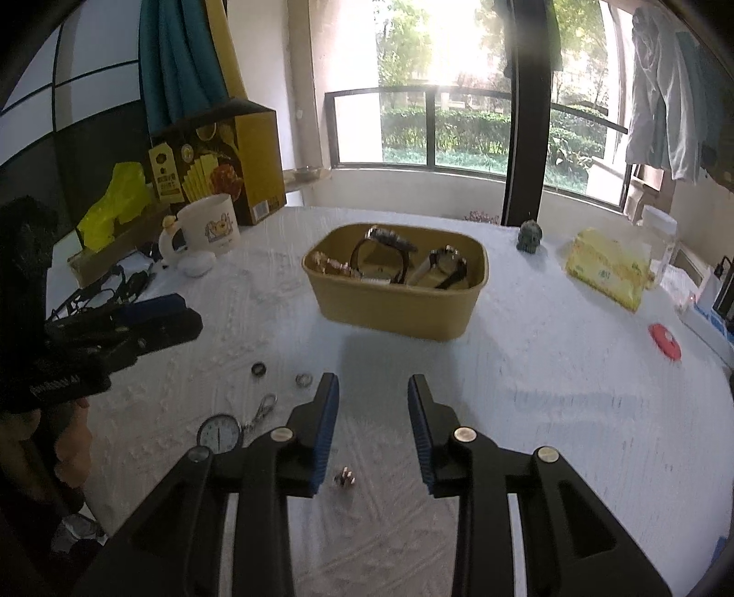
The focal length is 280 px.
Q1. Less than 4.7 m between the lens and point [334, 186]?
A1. yep

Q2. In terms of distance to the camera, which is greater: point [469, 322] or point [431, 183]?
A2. point [431, 183]

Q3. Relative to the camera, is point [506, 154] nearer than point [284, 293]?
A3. nope

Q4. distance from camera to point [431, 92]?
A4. 1.46 m

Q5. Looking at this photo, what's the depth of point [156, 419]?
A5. 0.18 m

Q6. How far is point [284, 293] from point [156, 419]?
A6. 0.20 m

